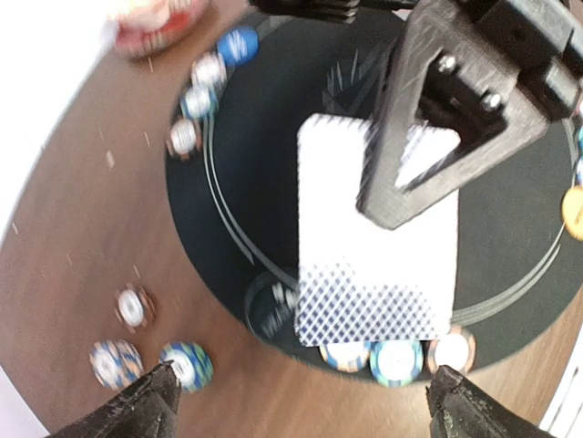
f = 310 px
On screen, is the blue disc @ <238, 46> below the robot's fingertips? No
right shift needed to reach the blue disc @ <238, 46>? No
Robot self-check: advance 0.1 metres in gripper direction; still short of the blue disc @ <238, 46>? Yes
